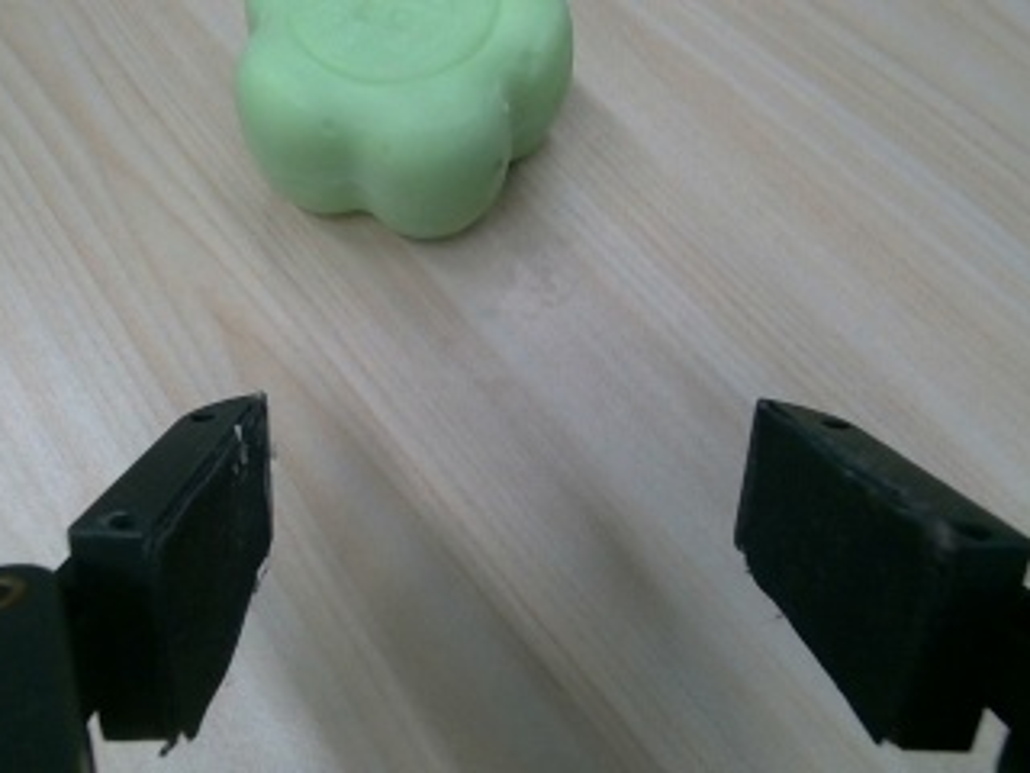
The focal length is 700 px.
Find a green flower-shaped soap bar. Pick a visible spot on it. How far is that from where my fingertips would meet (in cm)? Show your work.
Where the fingertips would meet: at (492, 426), depth ≈ 11.2 cm
Green flower-shaped soap bar: at (400, 91), depth ≈ 11.8 cm
Forward = object depth − fingertip depth = 11.8 − 11.2 = 0.6 cm
Right of the fingertips ≈ -1.5 cm
Down from the fingertips ≈ -5.6 cm
Total distance = √(forward² + right² + down²) = √(0.6² + (-1.5)² + (-5.6)²) = 5.8 cm
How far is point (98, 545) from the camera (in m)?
0.062
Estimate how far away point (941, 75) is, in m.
0.161
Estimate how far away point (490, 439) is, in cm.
13.6
